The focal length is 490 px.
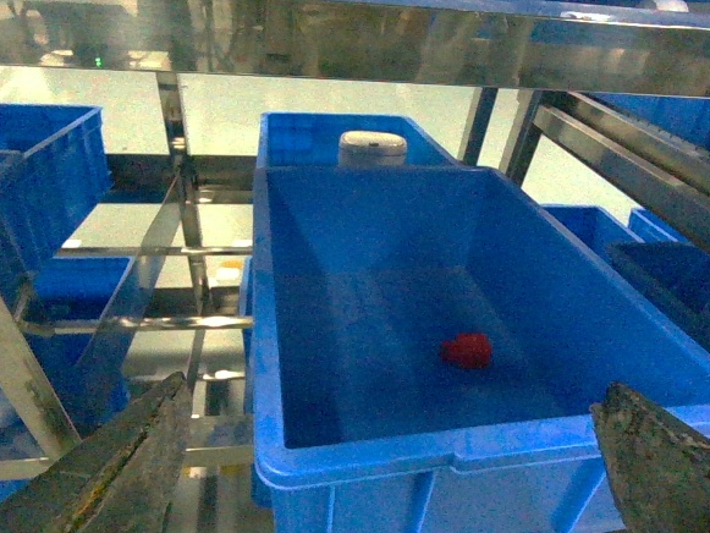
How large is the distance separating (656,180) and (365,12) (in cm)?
65.2

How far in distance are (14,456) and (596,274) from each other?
61.7 cm

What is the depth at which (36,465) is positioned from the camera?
47.7 centimetres

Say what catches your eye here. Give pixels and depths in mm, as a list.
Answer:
- blue bin (440, 460): 289 mm

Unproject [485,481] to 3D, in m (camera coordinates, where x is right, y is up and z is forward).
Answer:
(0.088, -0.145, 0.324)

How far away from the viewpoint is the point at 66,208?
829mm

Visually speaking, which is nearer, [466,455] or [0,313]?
[466,455]

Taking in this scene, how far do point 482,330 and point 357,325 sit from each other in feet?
0.566

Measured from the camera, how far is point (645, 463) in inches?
3.30

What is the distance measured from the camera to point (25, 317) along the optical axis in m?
0.363

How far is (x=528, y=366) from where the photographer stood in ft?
2.012

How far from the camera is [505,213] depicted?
0.700 m

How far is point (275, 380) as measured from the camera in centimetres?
32.9

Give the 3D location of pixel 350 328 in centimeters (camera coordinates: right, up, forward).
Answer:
(-0.8, -8.4, 65.9)

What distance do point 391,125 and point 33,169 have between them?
70.2 centimetres

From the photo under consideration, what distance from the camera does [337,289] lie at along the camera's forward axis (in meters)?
0.731

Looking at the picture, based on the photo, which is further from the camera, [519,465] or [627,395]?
[519,465]

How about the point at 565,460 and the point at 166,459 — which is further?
the point at 565,460
